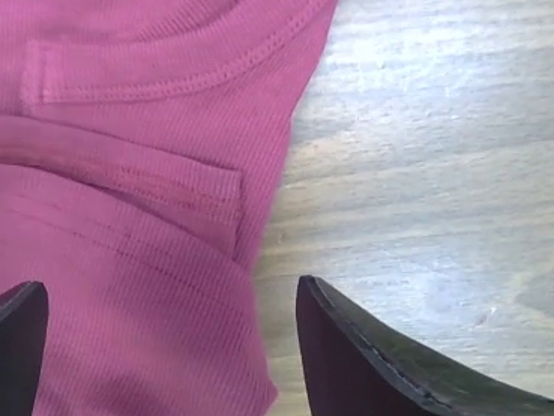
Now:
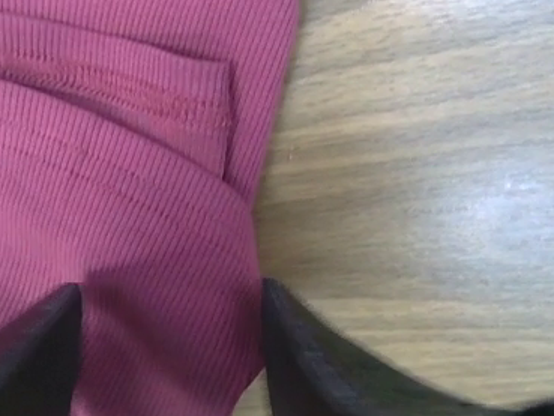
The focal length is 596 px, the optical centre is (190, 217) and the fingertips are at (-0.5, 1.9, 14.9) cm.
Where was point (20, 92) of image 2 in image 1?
[77, 187]
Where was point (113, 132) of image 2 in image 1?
[151, 220]
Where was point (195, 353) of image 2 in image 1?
[216, 393]
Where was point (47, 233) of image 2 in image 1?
[95, 300]
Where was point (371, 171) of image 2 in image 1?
[339, 254]
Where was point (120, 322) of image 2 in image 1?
[153, 369]
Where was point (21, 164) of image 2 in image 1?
[75, 244]
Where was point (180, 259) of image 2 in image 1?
[203, 320]
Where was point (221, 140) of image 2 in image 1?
[233, 228]
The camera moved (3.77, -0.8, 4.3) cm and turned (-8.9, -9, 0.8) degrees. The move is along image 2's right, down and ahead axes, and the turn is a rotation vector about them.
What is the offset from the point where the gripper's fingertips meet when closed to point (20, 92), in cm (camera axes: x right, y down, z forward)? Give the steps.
Match in image 1: (77, 187)
Lens distortion: small
Without the rotation = (77, 187) rotated by (8.9, 9, -0.8) degrees = (170, 95)
Parallax in x = 170 - 20 = 150 px
Pixels from centre = 170 - 190 = -20 px
Depth = (focal length * move right - pixels from centre * move ahead) / parallax = (596 * 3.77 - (-20) * 4.3) / 150 = (2246.92 - (-86)) / 150 = 2332.92 / 150 = 15.6 cm
Right of the camera = (x - centre x) * depth / focal length = (20 - 190) * 15.6 / 596 = -4.4 cm
Down from the camera = (y - centre y) * depth / focal length = (92 - 217) * 15.6 / 596 = -3.3 cm
From the fingertips = (right, down, depth) - fingertips = (-4.4, -3.3, 15.6) - (-0.5, 1.9, 14.9) = (-3.9, -5.2, 0.7) cm
Would the fingertips close on that exact spot? no
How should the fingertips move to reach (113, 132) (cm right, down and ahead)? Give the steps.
Match in image 1: (151, 220)
Lens distortion: small
Without the rotation = (151, 220) rotated by (8.9, 9, -0.8) degrees = (244, 126)
Parallax in x = 244 - 113 = 131 px
Pixels from centre = 244 - 190 = 54 px
Depth = (focal length * move right - pixels from centre * move ahead) / parallax = (596 * 3.77 - 54 * 4.3) / 131 = (2246.92 - 232.2) / 131 = 2014.72 / 131 = 15.4 cm
Right of the camera = (x - centre x) * depth / focal length = (113 - 190) * 15.4 / 596 = -2.0 cm
Down from the camera = (y - centre y) * depth / focal length = (132 - 217) * 15.4 / 596 = -2.2 cm
From the fingertips = (right, down, depth) - fingertips = (-2.0, -2.2, 15.4) - (-0.5, 1.9, 14.9) = (-1.5, -4.1, 0.5) cm
Would the fingertips close on that exact spot? no
